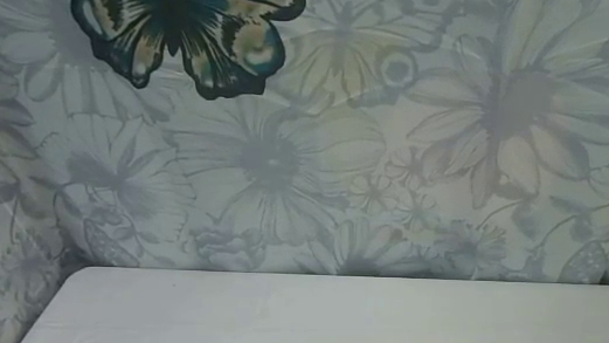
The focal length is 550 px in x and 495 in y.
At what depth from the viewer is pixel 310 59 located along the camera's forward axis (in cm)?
54.8

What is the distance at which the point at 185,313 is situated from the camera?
2.150ft

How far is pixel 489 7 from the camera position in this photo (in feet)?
1.61

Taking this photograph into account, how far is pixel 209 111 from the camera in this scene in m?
0.57

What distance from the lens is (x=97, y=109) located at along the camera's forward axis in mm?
599

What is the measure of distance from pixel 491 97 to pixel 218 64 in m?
0.26

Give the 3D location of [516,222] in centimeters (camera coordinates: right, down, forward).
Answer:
(24.6, 6.3, 61.2)

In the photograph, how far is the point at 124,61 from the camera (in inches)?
21.68

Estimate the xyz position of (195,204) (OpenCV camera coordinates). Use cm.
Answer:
(-12.3, 4.3, 65.1)

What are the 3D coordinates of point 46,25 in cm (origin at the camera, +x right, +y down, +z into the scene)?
(-23.1, -14.1, 56.7)

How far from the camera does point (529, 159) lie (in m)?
0.56

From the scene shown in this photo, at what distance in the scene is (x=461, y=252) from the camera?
0.66m

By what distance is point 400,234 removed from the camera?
0.68 metres
